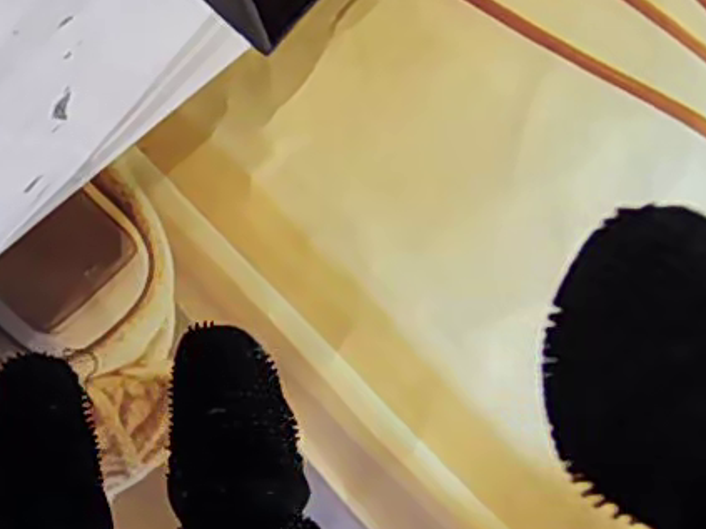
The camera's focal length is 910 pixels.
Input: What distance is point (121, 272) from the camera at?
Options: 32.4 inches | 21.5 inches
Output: 21.5 inches
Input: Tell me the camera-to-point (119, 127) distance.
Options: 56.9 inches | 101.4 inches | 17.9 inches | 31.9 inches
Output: 17.9 inches
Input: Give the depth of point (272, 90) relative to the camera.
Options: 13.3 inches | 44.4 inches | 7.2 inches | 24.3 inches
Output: 24.3 inches
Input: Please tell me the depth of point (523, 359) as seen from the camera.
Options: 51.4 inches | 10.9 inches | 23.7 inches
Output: 23.7 inches
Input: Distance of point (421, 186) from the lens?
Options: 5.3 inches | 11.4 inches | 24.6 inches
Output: 24.6 inches
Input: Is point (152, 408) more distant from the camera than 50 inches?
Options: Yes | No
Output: No
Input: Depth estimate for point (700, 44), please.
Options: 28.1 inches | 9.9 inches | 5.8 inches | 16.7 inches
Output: 28.1 inches
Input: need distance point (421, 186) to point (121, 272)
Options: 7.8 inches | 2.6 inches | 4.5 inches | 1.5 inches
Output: 7.8 inches
